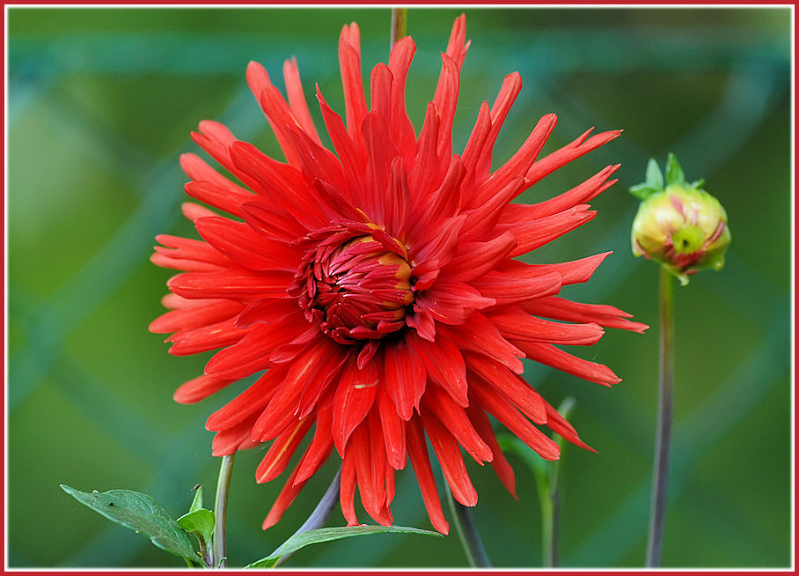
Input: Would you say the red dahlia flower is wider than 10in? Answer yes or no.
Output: No
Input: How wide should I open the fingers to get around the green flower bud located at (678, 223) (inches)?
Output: 1.1in
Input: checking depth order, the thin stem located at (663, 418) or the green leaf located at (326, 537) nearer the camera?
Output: The green leaf
